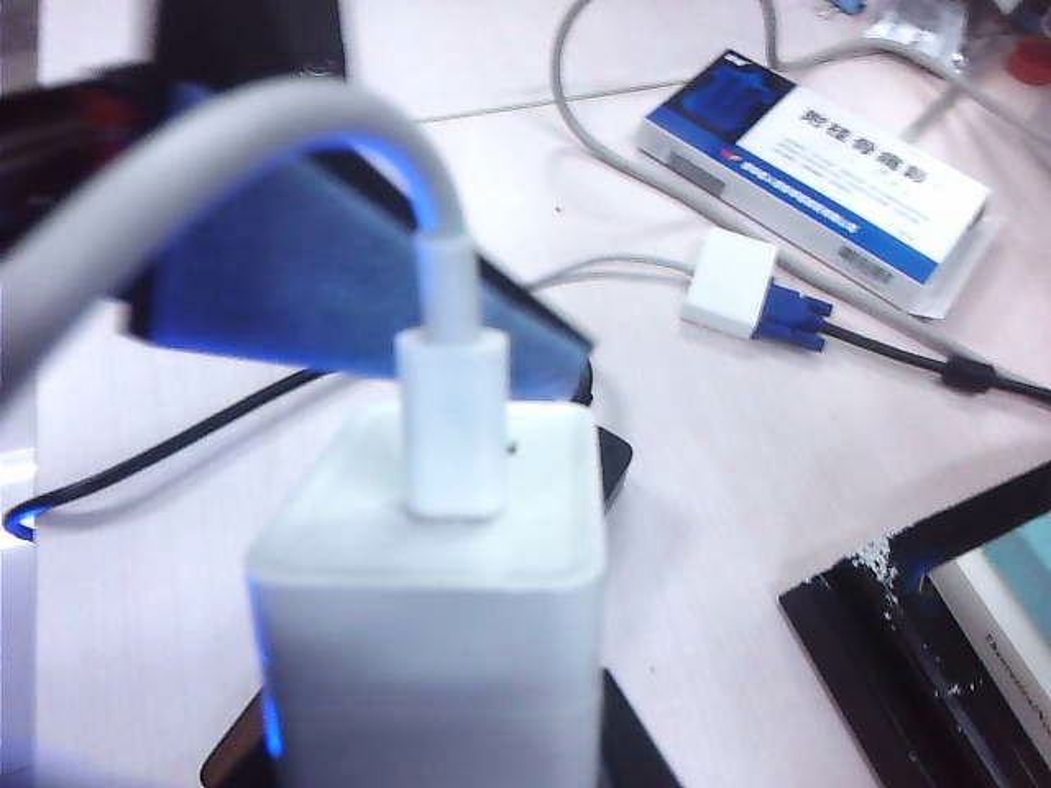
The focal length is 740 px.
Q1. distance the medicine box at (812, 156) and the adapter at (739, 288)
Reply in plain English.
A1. Best guess: 109 millimetres.

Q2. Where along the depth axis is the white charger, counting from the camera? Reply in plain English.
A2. It's roughly 68 millimetres from the lens.

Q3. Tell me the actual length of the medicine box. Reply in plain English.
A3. I'd put the medicine box at 201 millimetres.

